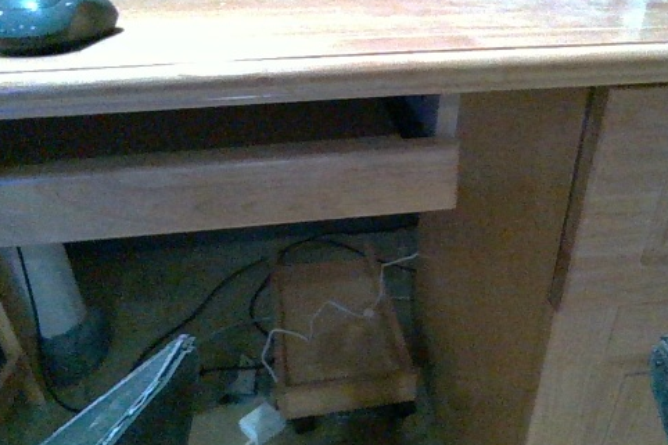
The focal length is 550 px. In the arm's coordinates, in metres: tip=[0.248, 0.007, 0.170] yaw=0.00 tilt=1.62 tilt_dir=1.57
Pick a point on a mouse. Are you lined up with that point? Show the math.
Mouse: pixel (46, 14)
Spot straight below the gripper: (417, 396)
Offset right in the picture: about -0.202 m
Offset up in the picture: about 0.266 m
Picture right, in the arm's axes = (cos(yaw), sin(yaw)) = (cos(0.00), sin(0.00)) = (1.000, 0.000)
Picture up, in the arm's axes = (-sin(yaw), cos(yaw)) = (0.000, 1.000)
Move = offset right * picture right + offset up * picture up = -0.202 * (1.000, 0.000) + 0.266 * (0.000, 1.000) = (-0.202, 0.266) m
New position = tip + move = (0.248, 0.007) + (-0.202, 0.266) = (0.046, 0.273) m
Length of the move = sqrt((-0.202)^2 + 0.266^2) = 0.334 m
Lined up (within 0.02 m)? 0.334 >= 0.02, so no
